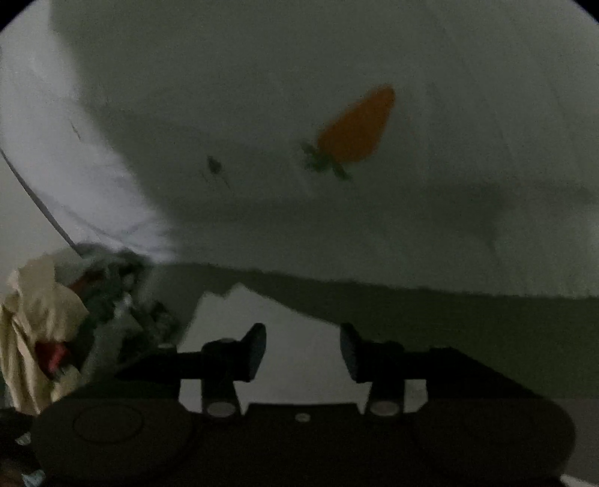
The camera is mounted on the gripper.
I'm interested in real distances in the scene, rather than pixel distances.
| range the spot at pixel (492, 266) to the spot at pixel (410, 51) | 0.167 metres |
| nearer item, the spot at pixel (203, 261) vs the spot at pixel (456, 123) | The spot at pixel (456, 123) |
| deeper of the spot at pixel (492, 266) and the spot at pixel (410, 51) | The spot at pixel (492, 266) |
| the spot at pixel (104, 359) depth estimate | 0.265 metres |
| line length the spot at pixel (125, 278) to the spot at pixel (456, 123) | 0.575 metres |
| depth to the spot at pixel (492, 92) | 0.101 metres |
